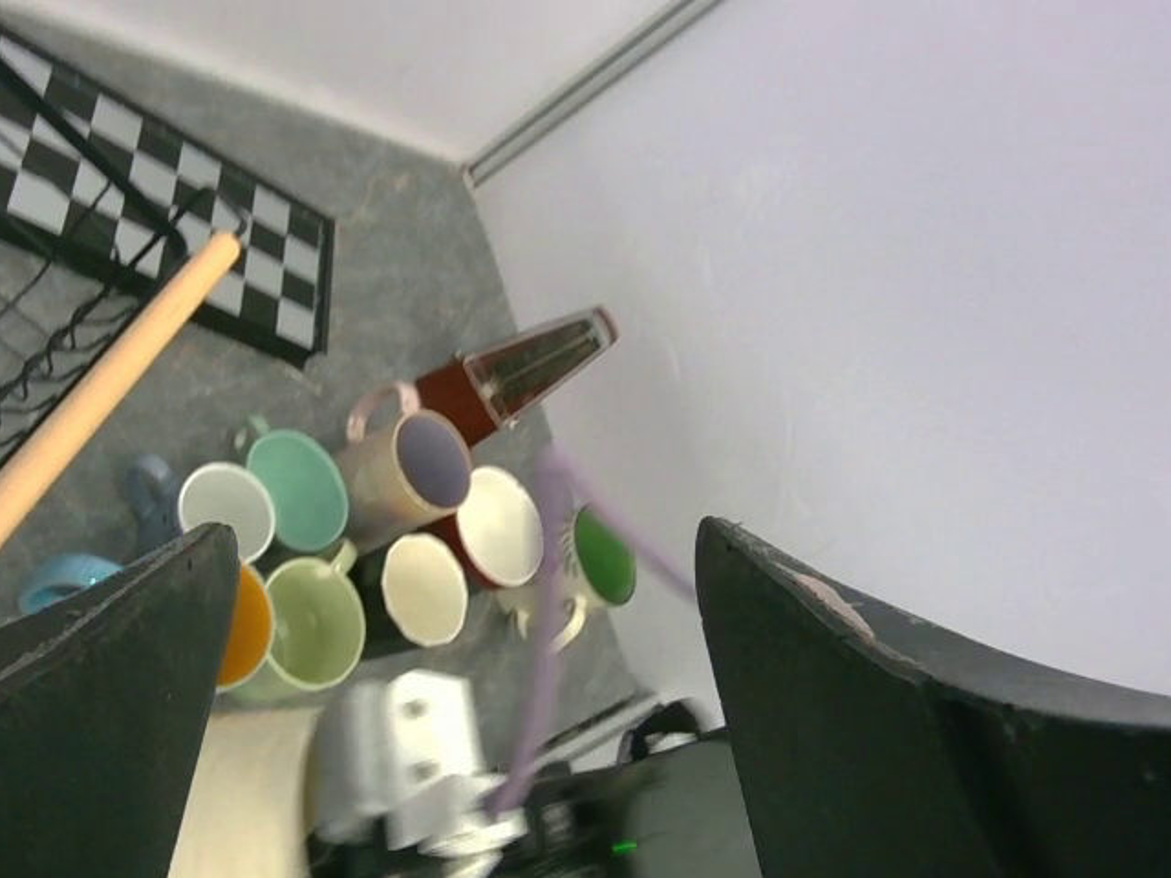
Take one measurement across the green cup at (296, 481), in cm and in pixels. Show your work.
True size ≈ 9.9 cm
Edge pixels: (272, 428), (327, 546)
Size in pixels = √((327 − 272)² + (546 − 428)²) = 130 px
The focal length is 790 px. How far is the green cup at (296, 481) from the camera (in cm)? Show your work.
Distance from the camera = focal length × true size / size in pixels = 790 × 9.9 / 130 = 60.2 cm
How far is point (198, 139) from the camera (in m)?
0.68
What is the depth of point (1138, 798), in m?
0.05
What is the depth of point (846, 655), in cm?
8.8
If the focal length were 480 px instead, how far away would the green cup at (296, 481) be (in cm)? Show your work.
Distance from the camera = focal length × true size / size in pixels = 480 × 9.9 / 130 = 36.6 cm
